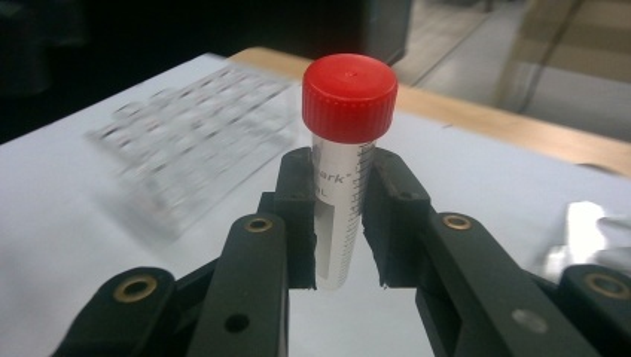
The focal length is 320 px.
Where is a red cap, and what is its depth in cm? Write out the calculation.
Position in the image: (348, 82)
Opposite edges: (302, 95), (393, 101)
Size in pixels = sqrt((393 - 302)^2 + (101 - 95)^2) = 91 px
Actual size ≈ 1.9 cm
Depth = focal length * actual size / size in pixels = 320 * 1.9 / 91 = 6.7 cm
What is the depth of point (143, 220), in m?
0.27
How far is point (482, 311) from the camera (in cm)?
4.9
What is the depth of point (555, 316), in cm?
4.8
